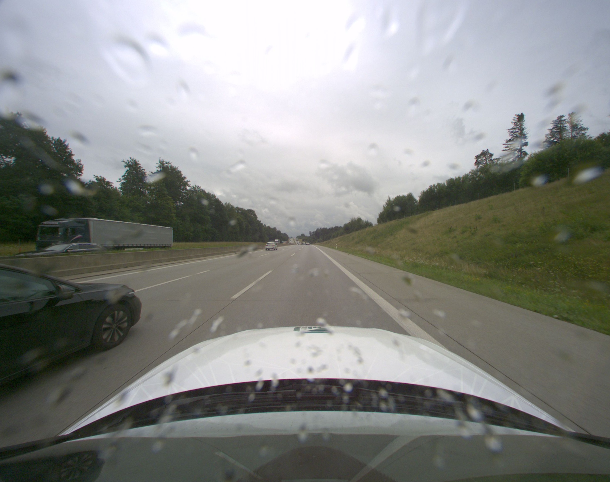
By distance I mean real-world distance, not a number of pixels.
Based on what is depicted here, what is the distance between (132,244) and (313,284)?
30.4 m

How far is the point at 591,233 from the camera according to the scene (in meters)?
10.2

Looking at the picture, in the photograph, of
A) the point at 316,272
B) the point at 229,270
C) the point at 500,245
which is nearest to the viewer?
the point at 316,272

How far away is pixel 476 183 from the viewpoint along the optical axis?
153 ft

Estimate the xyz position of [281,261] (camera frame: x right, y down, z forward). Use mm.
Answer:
(-2200, 1679, 17958)

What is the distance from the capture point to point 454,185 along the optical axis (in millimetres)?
53992

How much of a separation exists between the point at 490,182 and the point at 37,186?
8110 centimetres

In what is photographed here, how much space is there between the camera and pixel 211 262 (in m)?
17.4

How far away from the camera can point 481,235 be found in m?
16.9

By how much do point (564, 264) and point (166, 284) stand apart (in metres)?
14.9

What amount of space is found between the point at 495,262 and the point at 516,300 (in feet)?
24.1

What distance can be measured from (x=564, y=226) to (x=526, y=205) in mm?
8895

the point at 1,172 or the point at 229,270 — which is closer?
the point at 229,270

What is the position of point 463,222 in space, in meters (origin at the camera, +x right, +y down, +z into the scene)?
(15.80, -1.76, 23.38)

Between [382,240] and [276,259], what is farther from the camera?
[382,240]

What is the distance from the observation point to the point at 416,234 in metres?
28.9

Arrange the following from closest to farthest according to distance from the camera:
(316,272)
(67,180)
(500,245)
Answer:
1. (316,272)
2. (500,245)
3. (67,180)

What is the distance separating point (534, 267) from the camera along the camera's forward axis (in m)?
9.47

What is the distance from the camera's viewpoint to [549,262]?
9.20m

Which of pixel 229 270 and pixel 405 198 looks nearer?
pixel 229 270

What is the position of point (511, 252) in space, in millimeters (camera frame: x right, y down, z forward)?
(10295, 658, 11640)

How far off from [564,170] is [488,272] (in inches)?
1166

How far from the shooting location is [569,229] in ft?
36.9
